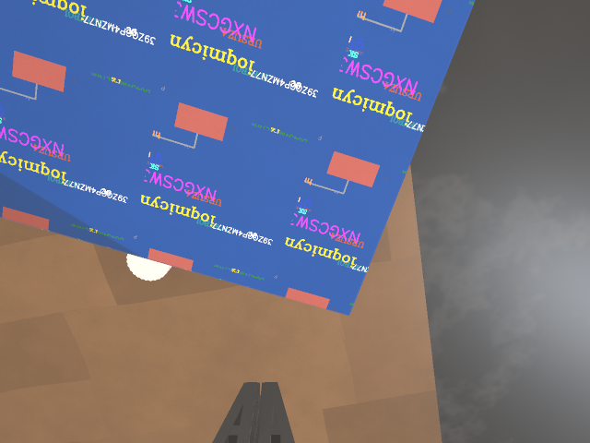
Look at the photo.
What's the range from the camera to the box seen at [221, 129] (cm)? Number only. 12.4
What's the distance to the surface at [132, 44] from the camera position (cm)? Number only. 11.7
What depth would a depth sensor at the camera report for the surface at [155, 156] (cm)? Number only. 12.7
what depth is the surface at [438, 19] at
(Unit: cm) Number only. 11.3
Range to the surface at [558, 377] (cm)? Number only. 24.7
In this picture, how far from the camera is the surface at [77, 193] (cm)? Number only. 13.1
